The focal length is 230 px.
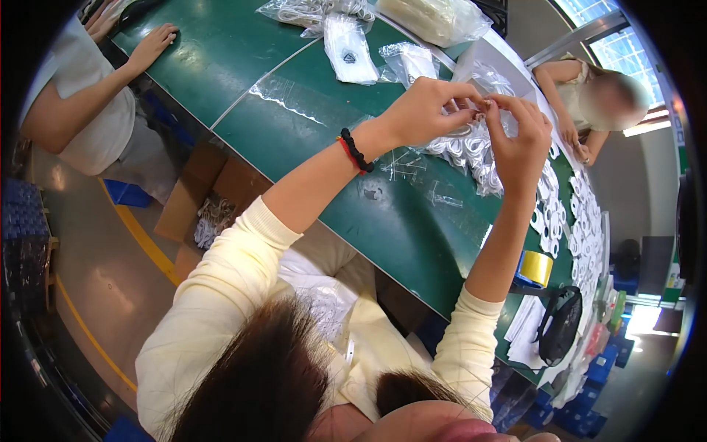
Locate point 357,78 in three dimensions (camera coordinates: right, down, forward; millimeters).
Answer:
(12, -255, 327)

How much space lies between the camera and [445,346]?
0.947ft

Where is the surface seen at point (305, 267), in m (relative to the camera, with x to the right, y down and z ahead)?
(-0.098, 0.089, 0.485)

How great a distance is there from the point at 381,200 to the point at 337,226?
79 millimetres

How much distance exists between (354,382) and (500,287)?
9.46 inches

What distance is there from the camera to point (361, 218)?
1.103ft

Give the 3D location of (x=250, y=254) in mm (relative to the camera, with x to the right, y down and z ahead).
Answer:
(-115, 31, 242)

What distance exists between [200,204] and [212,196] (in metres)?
0.100

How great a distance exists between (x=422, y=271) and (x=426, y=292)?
3.9 centimetres

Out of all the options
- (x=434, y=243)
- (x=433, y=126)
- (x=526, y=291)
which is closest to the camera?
(x=433, y=126)

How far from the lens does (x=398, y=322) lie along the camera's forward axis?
1.185m

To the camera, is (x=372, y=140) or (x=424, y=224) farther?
(x=424, y=224)

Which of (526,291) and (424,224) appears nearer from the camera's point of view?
(424,224)

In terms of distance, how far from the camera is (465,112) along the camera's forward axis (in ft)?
0.696

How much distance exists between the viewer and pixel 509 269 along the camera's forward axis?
256mm

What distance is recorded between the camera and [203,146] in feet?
2.169

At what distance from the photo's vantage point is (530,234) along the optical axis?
17.14 inches

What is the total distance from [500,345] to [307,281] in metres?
0.502

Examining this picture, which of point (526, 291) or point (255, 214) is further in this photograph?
point (526, 291)

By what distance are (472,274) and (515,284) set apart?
21.1 cm

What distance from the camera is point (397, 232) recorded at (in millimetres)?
350

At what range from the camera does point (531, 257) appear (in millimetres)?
334

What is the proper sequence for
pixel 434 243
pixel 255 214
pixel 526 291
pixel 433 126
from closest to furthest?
pixel 433 126, pixel 255 214, pixel 434 243, pixel 526 291
